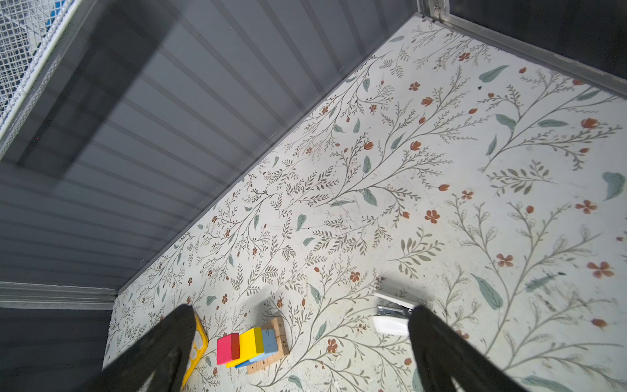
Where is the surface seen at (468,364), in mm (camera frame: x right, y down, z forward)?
(50, 48, 65)

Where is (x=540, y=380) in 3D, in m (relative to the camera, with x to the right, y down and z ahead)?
(0.208, 0.154, 0.191)

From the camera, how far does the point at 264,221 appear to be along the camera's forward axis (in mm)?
458

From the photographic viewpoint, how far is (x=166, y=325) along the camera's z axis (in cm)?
7.6

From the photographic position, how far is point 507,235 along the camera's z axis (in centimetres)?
23.7

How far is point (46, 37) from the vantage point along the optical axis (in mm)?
223

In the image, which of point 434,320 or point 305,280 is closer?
point 434,320

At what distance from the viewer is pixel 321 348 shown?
0.995ft

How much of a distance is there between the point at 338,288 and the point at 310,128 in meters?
0.309

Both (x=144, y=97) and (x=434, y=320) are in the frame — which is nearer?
(x=434, y=320)

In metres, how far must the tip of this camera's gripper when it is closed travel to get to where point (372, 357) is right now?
0.237

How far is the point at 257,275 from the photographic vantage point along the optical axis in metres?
0.417

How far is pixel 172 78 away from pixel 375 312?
48.2cm

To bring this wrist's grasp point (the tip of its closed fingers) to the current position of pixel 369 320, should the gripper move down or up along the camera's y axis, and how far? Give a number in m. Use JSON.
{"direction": "down", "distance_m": 0.106}

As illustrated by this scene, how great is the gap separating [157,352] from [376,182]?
1.076ft

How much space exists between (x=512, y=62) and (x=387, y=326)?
0.363 m

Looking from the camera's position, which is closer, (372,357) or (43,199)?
(372,357)

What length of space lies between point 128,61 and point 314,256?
16.81 inches

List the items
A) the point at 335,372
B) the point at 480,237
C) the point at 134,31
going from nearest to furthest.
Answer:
the point at 480,237 < the point at 335,372 < the point at 134,31

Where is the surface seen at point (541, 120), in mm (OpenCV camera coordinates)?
(279, -77, 256)

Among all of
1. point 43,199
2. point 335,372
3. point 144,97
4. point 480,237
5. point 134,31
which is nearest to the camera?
point 480,237

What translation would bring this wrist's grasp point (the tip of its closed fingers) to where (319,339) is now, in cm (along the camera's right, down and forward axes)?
(2.6, 14.6, 21.4)

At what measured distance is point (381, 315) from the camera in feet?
0.831

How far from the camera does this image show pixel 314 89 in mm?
503

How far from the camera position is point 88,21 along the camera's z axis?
313 millimetres

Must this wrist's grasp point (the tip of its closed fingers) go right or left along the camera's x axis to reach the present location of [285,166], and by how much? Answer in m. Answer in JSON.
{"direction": "left", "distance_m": 0.036}

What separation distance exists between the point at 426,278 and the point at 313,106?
16.28 inches
